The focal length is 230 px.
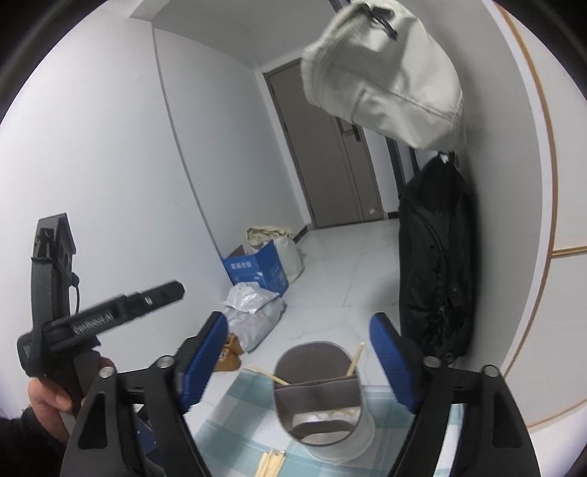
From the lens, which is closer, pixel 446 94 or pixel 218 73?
pixel 446 94

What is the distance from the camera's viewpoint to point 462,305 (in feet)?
1.041

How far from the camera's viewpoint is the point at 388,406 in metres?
0.294

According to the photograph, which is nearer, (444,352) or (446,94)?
(446,94)

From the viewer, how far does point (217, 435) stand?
30.9cm

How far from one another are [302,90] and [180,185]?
5.721ft

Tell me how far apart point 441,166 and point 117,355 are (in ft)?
4.400

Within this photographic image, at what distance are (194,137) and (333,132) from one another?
1.434 meters

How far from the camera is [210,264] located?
1363mm

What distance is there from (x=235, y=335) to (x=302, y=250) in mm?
1272

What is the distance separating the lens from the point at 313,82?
0.232 metres

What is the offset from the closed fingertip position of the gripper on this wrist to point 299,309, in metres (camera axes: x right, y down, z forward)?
(-0.002, 0.300, 1.223)

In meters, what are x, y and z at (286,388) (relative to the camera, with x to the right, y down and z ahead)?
(-0.017, 0.167, 0.247)

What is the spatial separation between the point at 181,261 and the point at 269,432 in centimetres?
109.0

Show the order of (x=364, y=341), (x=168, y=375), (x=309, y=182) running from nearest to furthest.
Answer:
(x=168, y=375), (x=364, y=341), (x=309, y=182)

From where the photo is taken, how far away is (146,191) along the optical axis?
3.203ft

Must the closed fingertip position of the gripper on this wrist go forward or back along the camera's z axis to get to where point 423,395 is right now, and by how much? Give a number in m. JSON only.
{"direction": "back", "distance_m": 0.070}

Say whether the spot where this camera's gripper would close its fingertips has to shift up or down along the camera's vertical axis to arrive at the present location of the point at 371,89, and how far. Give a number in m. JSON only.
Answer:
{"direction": "up", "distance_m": 0.240}

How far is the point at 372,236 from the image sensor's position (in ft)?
6.657

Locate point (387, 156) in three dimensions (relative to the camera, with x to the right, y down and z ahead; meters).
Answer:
(0.885, -0.991, 2.004)

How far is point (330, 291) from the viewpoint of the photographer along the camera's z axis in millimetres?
1441

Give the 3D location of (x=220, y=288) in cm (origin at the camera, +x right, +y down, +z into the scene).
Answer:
(-52.1, 22.0, 141.3)

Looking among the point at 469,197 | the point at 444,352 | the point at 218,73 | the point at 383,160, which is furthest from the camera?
the point at 383,160

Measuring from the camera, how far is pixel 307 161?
2379 mm

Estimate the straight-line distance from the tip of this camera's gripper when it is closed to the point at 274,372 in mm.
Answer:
173

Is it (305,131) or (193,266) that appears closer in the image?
(193,266)

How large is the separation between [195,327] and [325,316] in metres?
0.761
